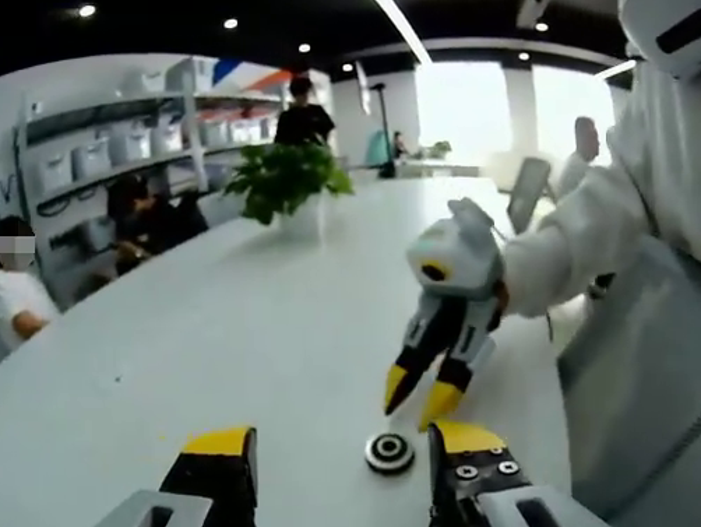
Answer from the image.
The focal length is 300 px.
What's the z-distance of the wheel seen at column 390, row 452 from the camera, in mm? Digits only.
208
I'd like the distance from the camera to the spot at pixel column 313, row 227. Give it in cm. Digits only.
85.4
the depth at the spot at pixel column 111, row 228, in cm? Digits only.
163.2
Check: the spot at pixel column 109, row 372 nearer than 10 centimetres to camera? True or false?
False.
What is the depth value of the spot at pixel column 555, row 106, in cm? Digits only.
358.5
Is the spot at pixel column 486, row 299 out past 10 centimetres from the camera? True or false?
True.
